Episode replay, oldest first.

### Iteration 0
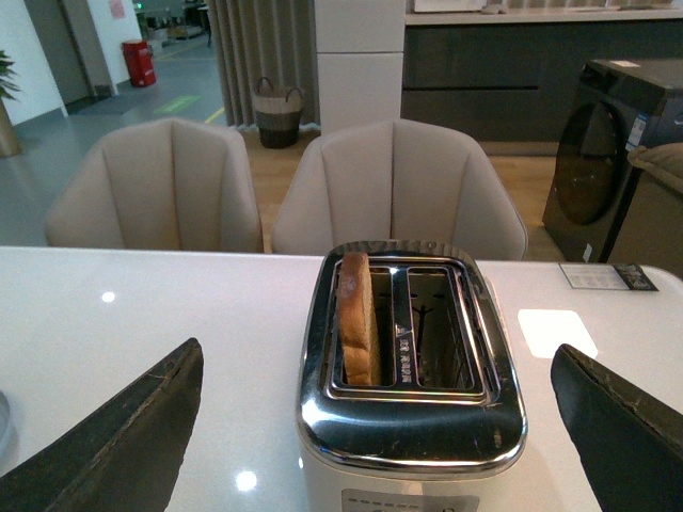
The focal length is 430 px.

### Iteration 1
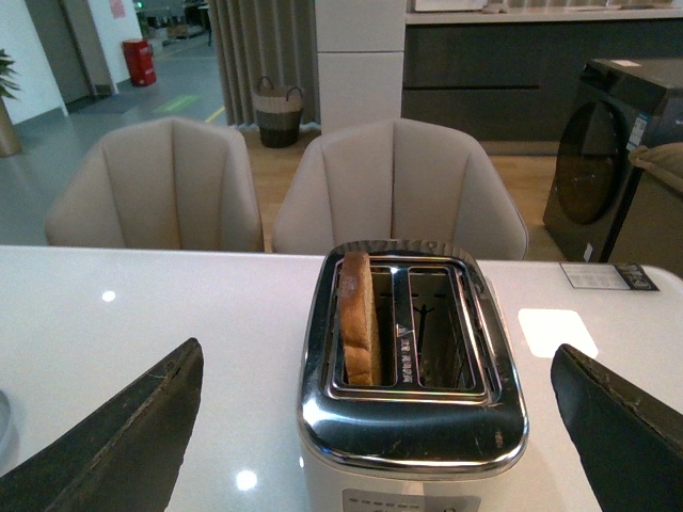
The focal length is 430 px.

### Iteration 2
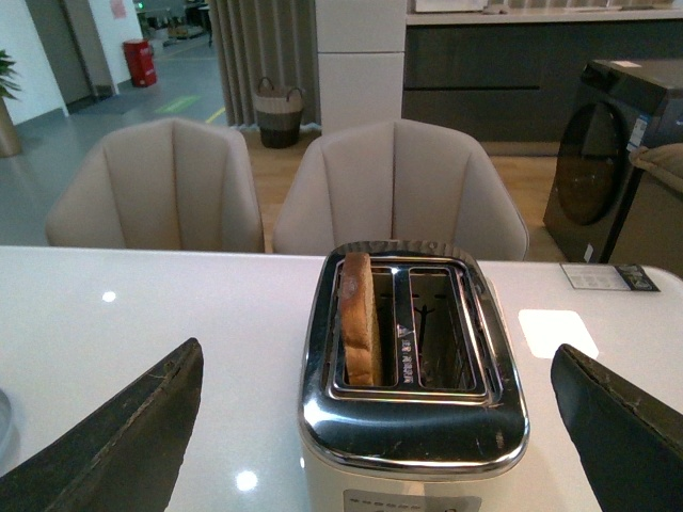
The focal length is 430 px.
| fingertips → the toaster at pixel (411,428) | 0.181 meters |
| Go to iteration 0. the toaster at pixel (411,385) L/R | right |
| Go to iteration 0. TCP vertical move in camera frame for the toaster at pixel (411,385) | down |
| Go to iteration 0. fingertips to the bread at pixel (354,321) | 0.203 meters |
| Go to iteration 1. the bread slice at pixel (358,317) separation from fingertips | 0.203 meters |
